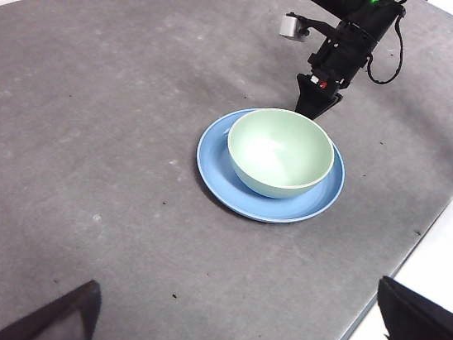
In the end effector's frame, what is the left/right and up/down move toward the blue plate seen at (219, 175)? 3.0 centimeters to the left, 7.3 centimeters down
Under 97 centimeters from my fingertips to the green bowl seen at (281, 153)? yes
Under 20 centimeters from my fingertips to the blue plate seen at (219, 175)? no
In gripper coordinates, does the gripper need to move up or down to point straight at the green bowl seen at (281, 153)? down
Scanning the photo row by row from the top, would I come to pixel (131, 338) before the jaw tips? no
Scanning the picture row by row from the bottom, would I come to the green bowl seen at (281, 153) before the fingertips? no
